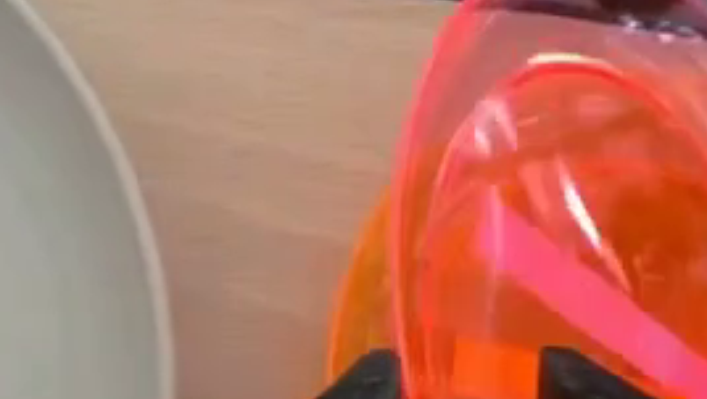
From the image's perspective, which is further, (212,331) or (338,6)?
(338,6)

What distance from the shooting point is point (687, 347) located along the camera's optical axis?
0.174 metres

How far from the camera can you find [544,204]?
0.164 meters

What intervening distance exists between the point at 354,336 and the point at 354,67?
0.203 feet

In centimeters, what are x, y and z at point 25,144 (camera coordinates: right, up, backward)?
(-5.6, 0.9, -15.0)

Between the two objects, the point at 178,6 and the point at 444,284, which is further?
the point at 178,6

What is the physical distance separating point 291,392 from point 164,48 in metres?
0.076

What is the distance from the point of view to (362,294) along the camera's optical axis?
0.571 ft

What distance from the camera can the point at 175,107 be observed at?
0.179 m

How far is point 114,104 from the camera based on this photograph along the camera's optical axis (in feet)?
0.578

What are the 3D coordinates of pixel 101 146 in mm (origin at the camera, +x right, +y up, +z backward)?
(-42, 9, -145)

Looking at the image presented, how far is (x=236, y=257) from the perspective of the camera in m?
0.172

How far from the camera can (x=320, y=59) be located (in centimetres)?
19.2

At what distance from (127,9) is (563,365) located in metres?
0.128

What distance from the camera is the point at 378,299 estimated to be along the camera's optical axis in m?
0.173

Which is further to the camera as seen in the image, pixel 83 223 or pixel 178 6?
pixel 178 6

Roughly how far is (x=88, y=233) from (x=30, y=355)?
0.023 meters

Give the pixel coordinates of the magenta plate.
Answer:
(655, 334)
